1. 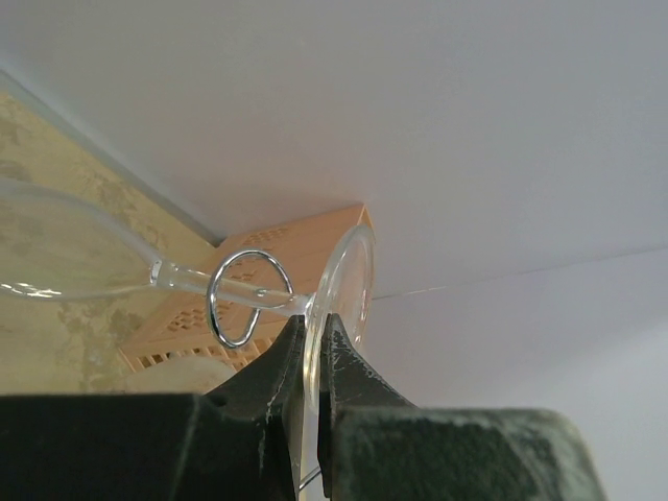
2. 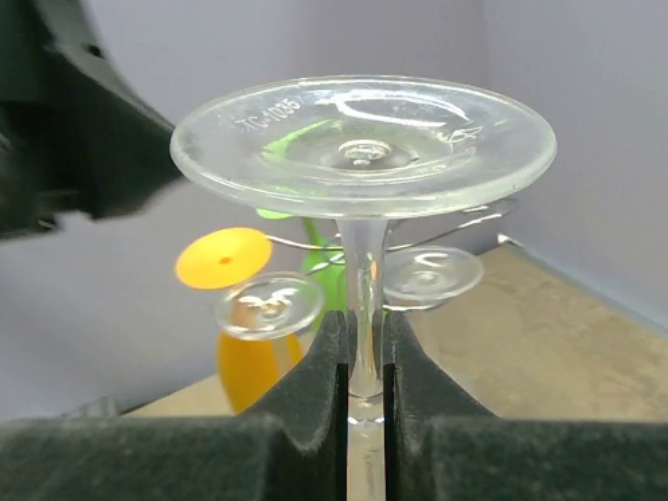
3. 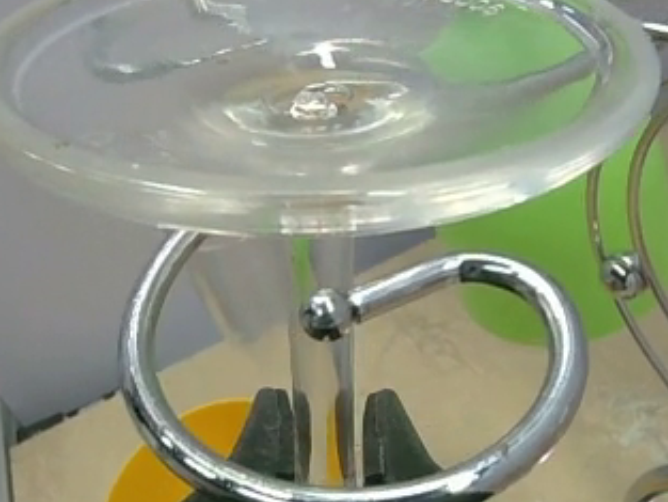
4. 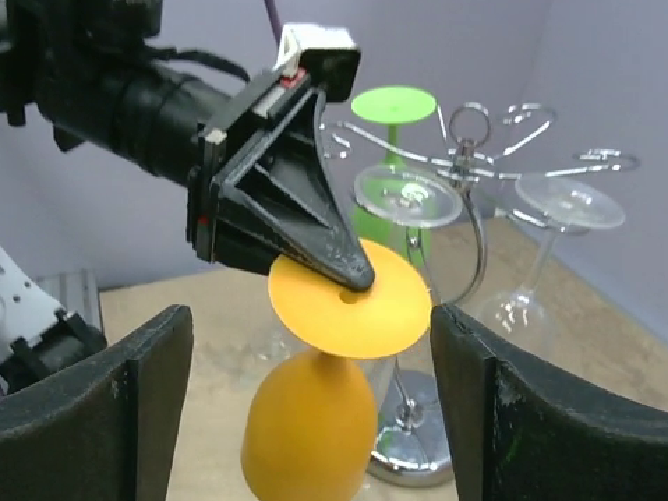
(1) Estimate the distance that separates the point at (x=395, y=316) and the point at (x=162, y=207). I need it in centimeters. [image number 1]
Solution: 60.8
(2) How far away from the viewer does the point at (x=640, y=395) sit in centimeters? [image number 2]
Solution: 60.9
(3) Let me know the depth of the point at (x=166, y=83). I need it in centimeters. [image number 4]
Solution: 28.0
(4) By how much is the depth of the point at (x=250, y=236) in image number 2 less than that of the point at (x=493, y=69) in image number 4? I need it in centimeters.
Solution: 46.8
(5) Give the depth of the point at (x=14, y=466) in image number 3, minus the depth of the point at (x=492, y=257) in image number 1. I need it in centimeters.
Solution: -29.4
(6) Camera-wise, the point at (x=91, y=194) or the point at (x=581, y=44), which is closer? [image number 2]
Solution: point at (x=91, y=194)
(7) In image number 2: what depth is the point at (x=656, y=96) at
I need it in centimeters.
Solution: 60.7
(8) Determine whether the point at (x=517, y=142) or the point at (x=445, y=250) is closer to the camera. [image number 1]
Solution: point at (x=517, y=142)
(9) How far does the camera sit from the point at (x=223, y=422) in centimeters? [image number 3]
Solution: 32.0
